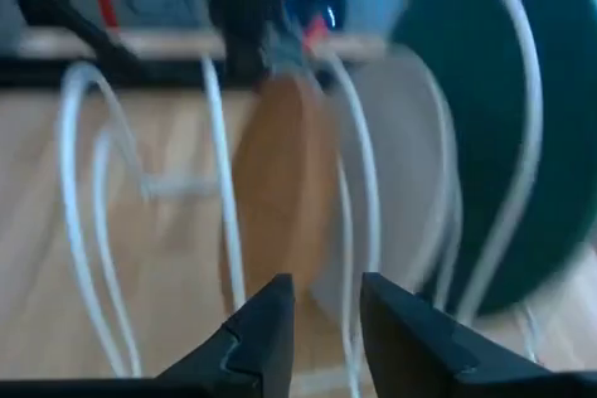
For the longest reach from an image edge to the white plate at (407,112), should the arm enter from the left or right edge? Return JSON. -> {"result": "left"}
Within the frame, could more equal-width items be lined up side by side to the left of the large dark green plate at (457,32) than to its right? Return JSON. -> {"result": "yes"}
